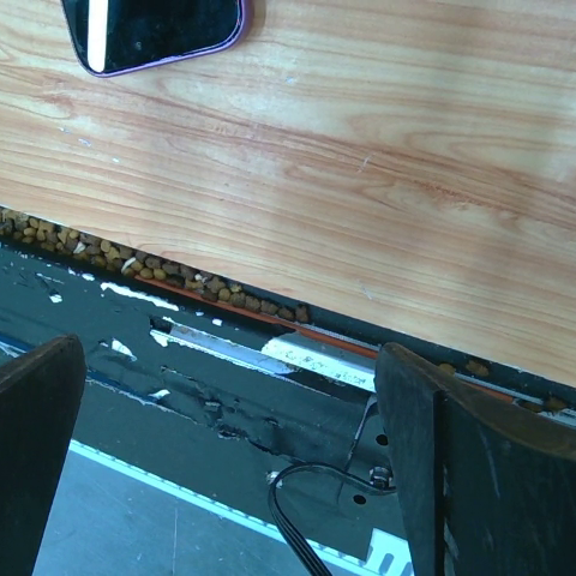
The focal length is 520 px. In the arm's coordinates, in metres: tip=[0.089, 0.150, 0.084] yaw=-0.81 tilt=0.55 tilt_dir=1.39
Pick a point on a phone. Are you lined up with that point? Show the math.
Phone: at (135, 35)
Where the gripper would land: (295, 257)
Offset right in the picture ≈ -0.058 m
Offset up in the picture ≈ 0.083 m
Picture right, in the arm's axes = (cos(yaw), sin(yaw)) = (cos(-0.81), sin(-0.81)) = (0.689, -0.724)
Picture up, in the arm's axes = (-sin(yaw), cos(yaw)) = (0.724, 0.689)
Move = offset right × picture right + offset up × picture up = -0.058 × (0.689, -0.724) + 0.083 × (0.724, 0.689) = (0.020, 0.099) m
New position = tip + move = (0.089, 0.150) + (0.020, 0.099) = (0.109, 0.249) m
Distance to move = √(0.020² + 0.099²) = 0.101 m
Lined up (within 0.02 m)? 0.101 ≥ 0.02, so no
